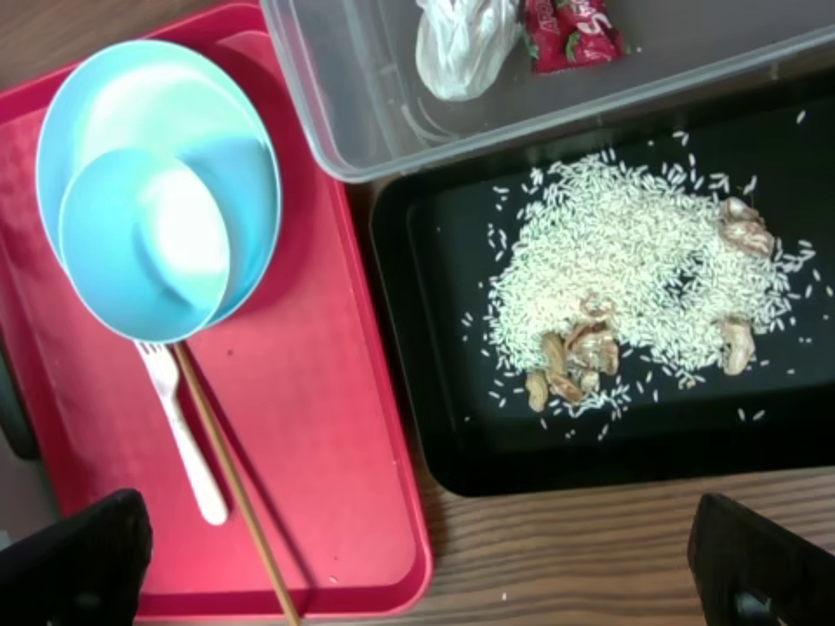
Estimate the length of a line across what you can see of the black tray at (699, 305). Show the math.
Physical size ≈ 19.6 cm
Edge pixels: (656, 114), (737, 471)
Size in the image = √((737 - 656)² + (471 - 114)²) = 366 px
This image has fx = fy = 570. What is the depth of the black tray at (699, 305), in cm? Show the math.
Depth = focal length · physical size / size in the image = 570 · 19.6 / 366 = 30.5 cm
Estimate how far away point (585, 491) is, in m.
0.348
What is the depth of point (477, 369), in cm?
34.9
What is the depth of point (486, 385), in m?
0.349
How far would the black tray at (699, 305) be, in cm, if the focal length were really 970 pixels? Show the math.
Depth = focal length · physical size / size in the image = 970 · 19.6 / 366 = 51.9 cm
